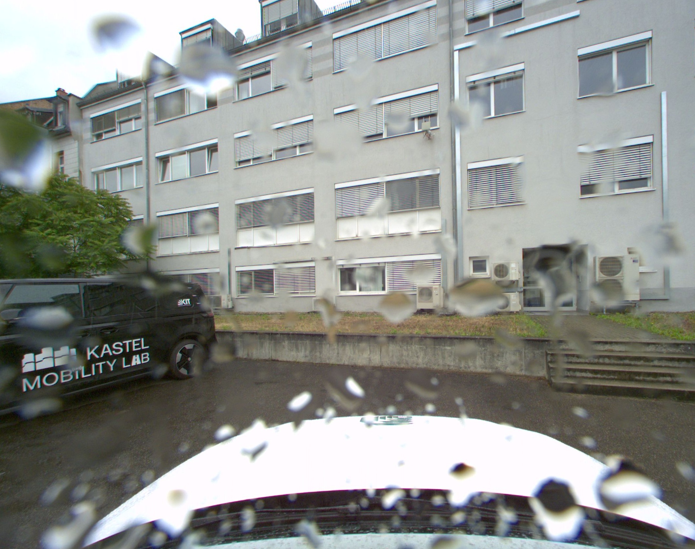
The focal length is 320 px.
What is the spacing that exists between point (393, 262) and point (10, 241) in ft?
46.5

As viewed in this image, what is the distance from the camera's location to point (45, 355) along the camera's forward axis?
14.9 ft

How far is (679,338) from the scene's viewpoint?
4.51 meters

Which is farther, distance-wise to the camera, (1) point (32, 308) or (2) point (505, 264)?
(2) point (505, 264)

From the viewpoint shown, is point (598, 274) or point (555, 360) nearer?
point (555, 360)

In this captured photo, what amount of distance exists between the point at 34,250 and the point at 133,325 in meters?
11.2

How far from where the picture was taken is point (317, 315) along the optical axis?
1187 centimetres

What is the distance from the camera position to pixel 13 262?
14.9 m

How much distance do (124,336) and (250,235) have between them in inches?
405

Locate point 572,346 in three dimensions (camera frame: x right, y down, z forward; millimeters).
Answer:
(3783, 1192, 4896)

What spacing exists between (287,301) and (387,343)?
847 centimetres

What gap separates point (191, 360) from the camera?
6524mm

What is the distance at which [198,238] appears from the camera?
664 inches

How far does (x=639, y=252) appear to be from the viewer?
8757mm

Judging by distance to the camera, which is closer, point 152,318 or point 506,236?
point 152,318

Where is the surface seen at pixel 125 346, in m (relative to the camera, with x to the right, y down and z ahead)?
(-3.41, 1.12, 5.32)

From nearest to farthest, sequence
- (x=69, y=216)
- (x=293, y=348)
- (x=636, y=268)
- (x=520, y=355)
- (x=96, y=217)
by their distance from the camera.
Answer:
(x=520, y=355) → (x=293, y=348) → (x=636, y=268) → (x=69, y=216) → (x=96, y=217)

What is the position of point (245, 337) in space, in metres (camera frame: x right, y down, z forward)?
(-2.43, 1.52, 7.95)

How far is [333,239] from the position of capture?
13275 mm

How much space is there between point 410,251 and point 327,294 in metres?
3.87

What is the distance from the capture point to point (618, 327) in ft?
19.8

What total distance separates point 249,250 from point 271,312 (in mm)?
3015

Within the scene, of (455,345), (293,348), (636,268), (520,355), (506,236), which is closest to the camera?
(520,355)
